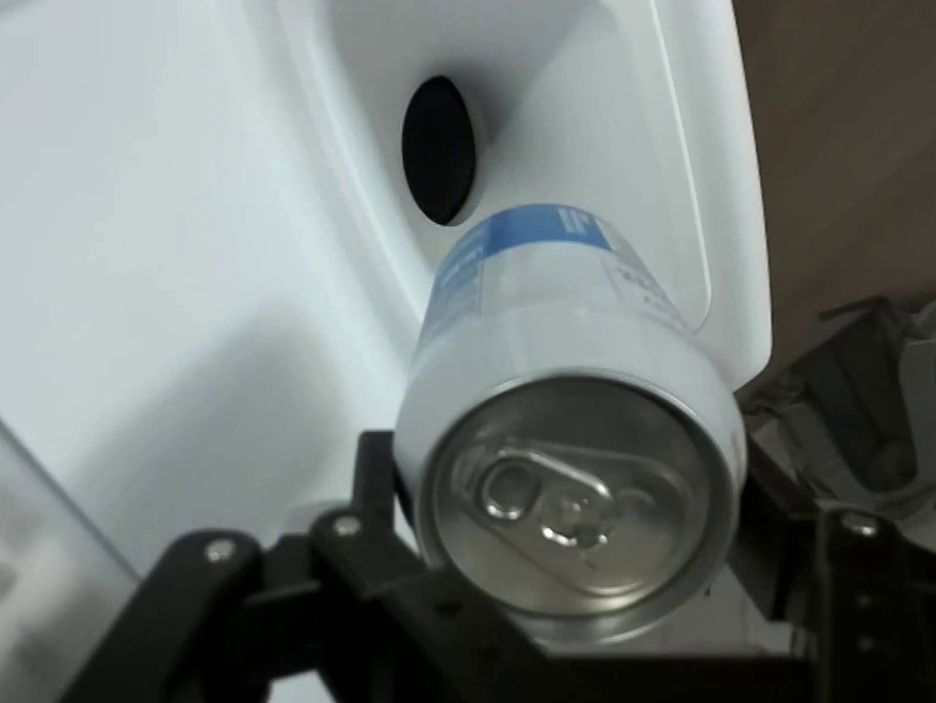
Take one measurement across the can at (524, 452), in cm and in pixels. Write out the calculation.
Physical size ≈ 6.4 cm
Edge pixels: (413, 527), (694, 338)
Size in the image = sqrt((694 - 413)^2 + (527 - 338)^2) = 339 px
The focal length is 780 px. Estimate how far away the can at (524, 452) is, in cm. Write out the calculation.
Distance from the camera = focal length * physical size / size in the image = 780 * 6.4 / 339 = 14.7 cm
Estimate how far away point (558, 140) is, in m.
0.330
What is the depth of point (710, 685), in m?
0.090
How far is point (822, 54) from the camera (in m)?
1.545
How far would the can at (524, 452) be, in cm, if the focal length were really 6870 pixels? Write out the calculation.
Distance from the camera = focal length * physical size / size in the image = 6870 * 6.4 / 339 = 129.7 cm
